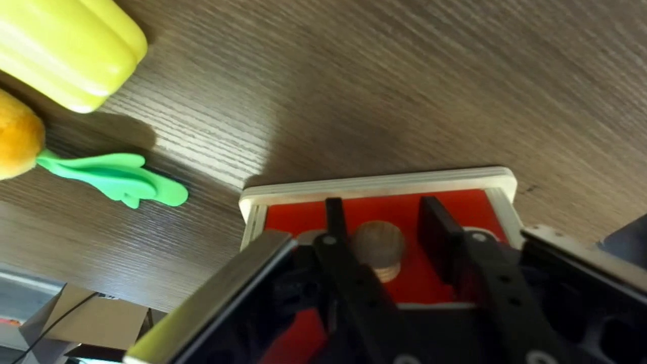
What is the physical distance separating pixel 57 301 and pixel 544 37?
1.488 m

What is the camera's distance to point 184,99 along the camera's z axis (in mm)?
180

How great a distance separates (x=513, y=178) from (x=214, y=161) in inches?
6.16

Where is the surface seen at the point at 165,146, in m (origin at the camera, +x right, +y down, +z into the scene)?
(-0.086, -0.020, 0.199)

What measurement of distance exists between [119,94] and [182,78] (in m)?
0.034

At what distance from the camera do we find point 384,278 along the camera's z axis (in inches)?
3.85

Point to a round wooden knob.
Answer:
(377, 245)

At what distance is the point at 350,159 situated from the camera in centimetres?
19.8

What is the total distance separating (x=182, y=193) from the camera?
212 mm

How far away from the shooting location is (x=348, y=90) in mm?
172

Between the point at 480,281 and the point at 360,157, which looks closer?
the point at 480,281

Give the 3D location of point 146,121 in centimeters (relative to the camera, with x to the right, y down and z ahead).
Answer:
(-9.1, -3.2, 18.9)

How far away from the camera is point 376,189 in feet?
0.634

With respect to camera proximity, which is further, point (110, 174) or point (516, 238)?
point (110, 174)

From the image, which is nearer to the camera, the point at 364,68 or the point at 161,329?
the point at 161,329

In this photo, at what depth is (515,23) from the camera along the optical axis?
5.87 inches

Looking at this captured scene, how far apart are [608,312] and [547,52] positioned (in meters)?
0.109

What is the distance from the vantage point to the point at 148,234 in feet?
0.809
